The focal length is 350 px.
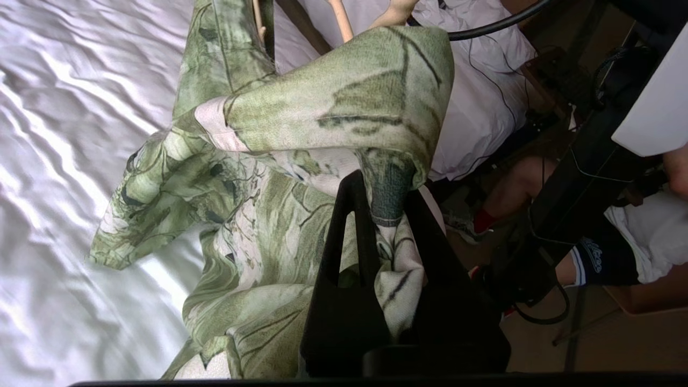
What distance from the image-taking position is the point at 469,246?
155.3 cm

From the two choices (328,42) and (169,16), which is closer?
(169,16)

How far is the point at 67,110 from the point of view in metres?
0.45

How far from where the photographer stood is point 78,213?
1.306 ft

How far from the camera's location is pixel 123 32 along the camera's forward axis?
543 mm

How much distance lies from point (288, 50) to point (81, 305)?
0.58 m

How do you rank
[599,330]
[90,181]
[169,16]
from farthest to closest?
[599,330] > [169,16] > [90,181]

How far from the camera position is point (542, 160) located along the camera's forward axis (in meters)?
1.19

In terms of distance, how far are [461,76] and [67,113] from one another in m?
1.12

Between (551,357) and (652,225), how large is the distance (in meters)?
0.79

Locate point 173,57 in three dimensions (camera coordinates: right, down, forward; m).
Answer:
(-0.283, -0.232, 0.570)

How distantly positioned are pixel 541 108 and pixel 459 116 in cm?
36.6

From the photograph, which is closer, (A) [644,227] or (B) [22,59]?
(B) [22,59]

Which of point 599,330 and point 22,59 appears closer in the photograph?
point 22,59

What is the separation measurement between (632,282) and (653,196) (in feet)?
1.00

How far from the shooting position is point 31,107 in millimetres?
426

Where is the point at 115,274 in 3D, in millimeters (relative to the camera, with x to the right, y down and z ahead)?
(-259, 87, 388)

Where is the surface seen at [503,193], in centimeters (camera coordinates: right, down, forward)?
(61.0, -1.7, 131.0)

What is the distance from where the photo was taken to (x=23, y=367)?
316mm

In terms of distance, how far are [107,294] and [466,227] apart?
143.1 cm

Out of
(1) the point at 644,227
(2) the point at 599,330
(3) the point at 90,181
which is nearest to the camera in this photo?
(3) the point at 90,181

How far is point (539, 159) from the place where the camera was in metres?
1.19

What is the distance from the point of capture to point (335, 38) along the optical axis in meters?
1.33
